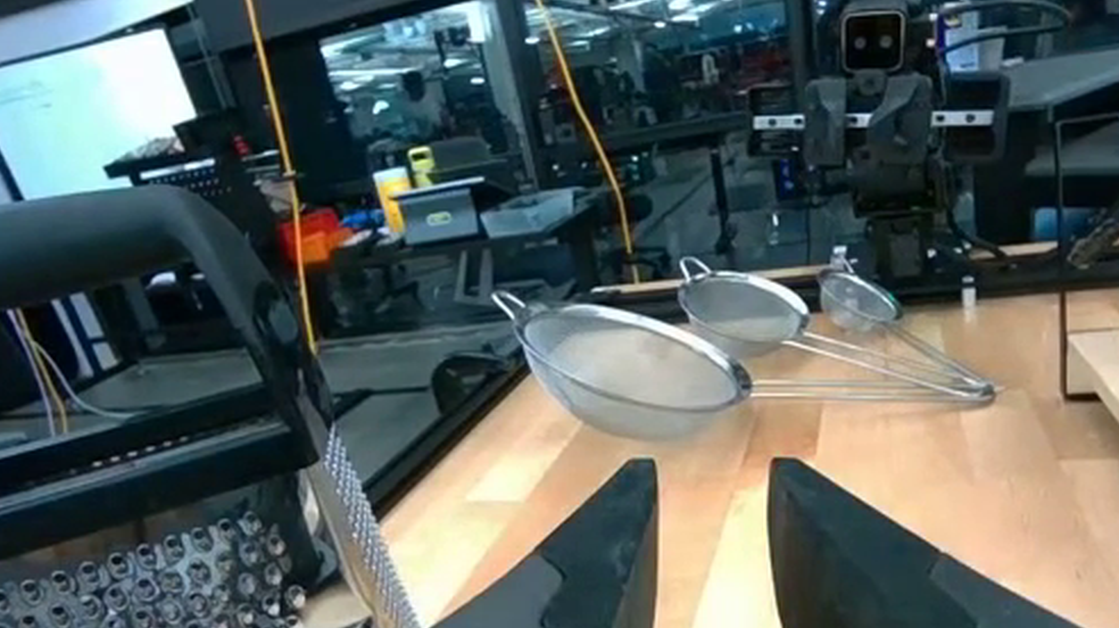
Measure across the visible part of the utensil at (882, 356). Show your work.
Physical size ~ 27.6 cm
Endpoints: (679, 297), (992, 388)
Size in the image = sqrt((992 - 679)**2 + (388 - 297)**2) = 326 px
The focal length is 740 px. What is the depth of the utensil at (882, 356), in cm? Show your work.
Depth = focal length * physical size / size in the image = 740 * 27.6 / 326 = 62.7 cm
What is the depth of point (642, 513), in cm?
8.5
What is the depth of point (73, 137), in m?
3.44
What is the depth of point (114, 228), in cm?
17.7
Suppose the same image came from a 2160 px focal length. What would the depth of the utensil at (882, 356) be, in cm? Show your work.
Depth = focal length * physical size / size in the image = 2160 * 27.6 / 326 = 182.9 cm
